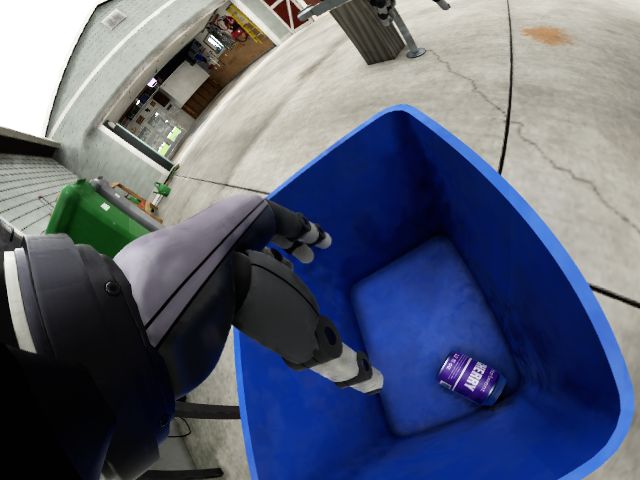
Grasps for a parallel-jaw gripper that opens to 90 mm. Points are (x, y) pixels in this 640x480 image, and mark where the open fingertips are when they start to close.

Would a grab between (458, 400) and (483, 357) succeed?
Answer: Yes

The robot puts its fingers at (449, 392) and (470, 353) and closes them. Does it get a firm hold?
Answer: Yes

